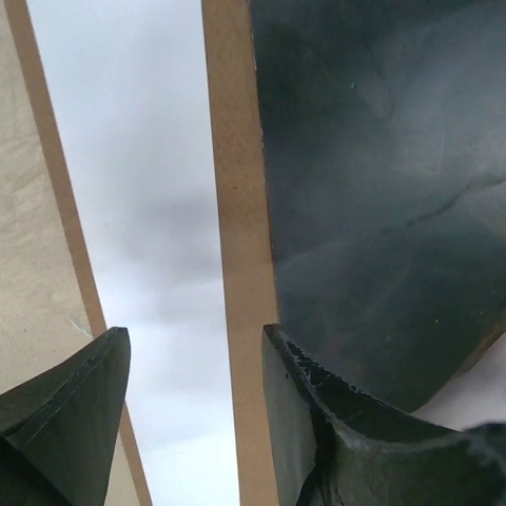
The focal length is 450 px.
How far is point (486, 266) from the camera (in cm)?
16.8
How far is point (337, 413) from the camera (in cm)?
7.7
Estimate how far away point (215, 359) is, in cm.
19.8
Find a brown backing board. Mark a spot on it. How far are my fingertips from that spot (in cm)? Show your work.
Where the fingertips would meet: at (195, 334), depth ≈ 14.8 cm
Brown backing board: at (248, 274), depth ≈ 17.4 cm
Ahead = object depth − fingertip depth = 17.4 − 14.8 = 2.6 cm
Right of the fingertips ≈ 1.9 cm
Down from the fingertips ≈ -1.8 cm
Total distance = √(ahead² + right² + down²) = √(2.6² + 1.9² + (-1.8)²) = 3.7 cm
